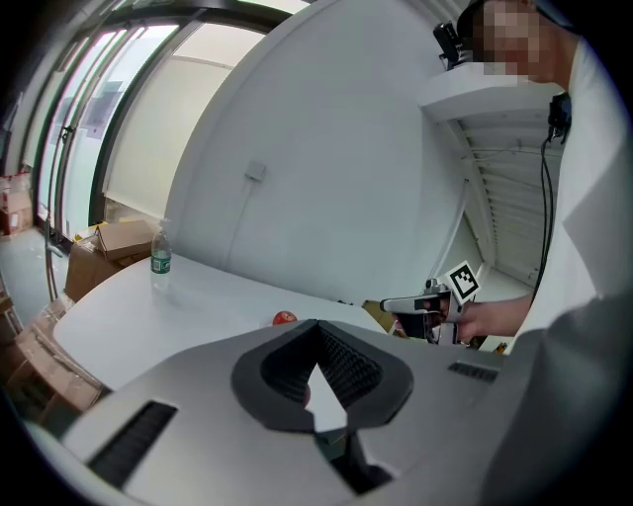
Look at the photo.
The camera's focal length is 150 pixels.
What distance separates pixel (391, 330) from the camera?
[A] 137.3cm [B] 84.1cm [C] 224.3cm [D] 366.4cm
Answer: A
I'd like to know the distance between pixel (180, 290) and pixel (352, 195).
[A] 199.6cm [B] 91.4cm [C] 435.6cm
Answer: B
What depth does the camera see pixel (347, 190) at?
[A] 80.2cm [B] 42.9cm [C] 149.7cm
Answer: A
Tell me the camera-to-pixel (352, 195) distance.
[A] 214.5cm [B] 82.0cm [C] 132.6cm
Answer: B
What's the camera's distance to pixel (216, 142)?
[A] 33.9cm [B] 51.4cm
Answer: B
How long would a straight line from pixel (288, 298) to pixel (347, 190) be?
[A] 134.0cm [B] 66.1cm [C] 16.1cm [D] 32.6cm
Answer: B
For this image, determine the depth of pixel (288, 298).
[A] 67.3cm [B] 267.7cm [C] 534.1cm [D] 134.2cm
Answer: A
